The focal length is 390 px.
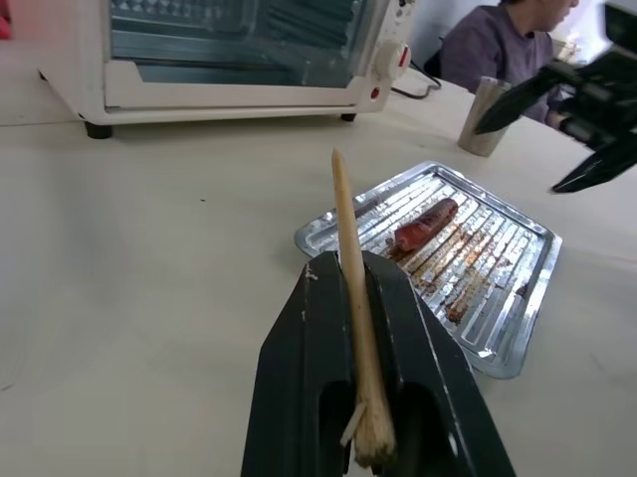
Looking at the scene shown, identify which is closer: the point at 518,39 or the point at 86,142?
the point at 86,142

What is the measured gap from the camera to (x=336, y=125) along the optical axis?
1.533 ft

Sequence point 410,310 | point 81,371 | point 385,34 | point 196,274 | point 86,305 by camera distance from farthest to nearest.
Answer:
point 385,34
point 196,274
point 86,305
point 81,371
point 410,310

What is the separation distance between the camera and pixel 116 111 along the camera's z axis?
26.7cm

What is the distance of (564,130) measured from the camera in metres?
0.307

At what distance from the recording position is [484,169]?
18.92 inches

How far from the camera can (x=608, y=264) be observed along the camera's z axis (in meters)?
0.346

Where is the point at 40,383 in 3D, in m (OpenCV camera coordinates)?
(-0.101, 0.052, 0.143)

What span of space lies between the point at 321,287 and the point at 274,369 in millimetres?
20

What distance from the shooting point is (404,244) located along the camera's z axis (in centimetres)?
26.5

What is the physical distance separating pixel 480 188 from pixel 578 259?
10.8cm

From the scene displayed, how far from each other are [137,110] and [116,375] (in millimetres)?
198

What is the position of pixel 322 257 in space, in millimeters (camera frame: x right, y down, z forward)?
(2, 4, 88)

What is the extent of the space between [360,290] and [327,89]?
0.360 metres

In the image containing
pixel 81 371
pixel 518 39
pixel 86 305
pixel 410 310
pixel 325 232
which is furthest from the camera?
pixel 518 39

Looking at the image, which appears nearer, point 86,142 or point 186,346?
point 186,346

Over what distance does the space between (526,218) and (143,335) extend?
34.1 centimetres

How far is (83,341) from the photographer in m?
0.160

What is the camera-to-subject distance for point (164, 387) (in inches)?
6.01

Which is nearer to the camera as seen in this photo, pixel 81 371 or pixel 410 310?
pixel 410 310

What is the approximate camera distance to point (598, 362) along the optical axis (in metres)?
0.232

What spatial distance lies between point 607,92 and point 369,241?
7.83 inches

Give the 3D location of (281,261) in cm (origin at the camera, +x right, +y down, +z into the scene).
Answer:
(-2.0, 1.2, 22.9)
